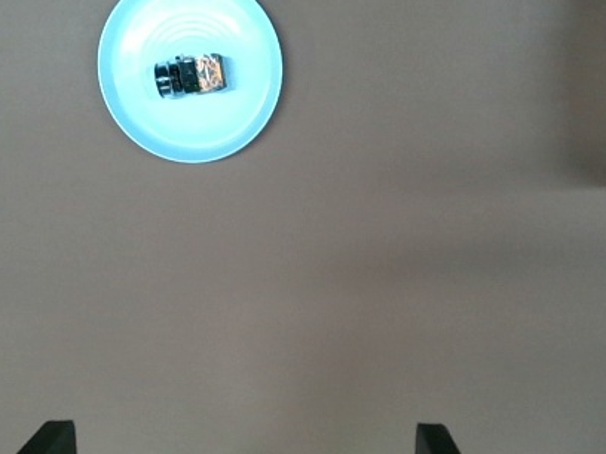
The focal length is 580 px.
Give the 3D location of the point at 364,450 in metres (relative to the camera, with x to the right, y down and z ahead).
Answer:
(0.075, 0.273, 0.699)

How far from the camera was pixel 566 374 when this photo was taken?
2.206 feet

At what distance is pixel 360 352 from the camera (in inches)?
26.21

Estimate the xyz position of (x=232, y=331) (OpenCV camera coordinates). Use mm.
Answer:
(-82, 121, 659)

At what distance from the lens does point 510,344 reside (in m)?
0.66

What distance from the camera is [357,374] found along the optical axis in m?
0.67

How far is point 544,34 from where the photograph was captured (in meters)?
0.58

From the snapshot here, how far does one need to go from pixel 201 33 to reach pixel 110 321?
33.6cm

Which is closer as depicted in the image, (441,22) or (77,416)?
(441,22)

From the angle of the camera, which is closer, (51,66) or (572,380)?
(51,66)

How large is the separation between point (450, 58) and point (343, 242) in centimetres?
21.8

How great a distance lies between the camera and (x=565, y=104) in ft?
1.96

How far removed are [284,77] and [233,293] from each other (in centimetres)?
24.1

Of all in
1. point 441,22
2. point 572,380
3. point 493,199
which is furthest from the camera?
point 572,380

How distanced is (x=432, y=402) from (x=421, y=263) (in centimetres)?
17.5

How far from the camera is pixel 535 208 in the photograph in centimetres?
62.3

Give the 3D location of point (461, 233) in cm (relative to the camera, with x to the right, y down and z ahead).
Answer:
(17.1, 0.7, 63.0)

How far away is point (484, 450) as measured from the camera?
2.291ft

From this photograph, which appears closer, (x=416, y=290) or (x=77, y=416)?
(x=416, y=290)

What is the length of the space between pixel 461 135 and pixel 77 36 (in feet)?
1.33

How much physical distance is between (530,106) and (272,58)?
0.27 m

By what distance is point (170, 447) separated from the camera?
69.9cm

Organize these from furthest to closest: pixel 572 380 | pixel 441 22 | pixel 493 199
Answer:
pixel 572 380 → pixel 493 199 → pixel 441 22
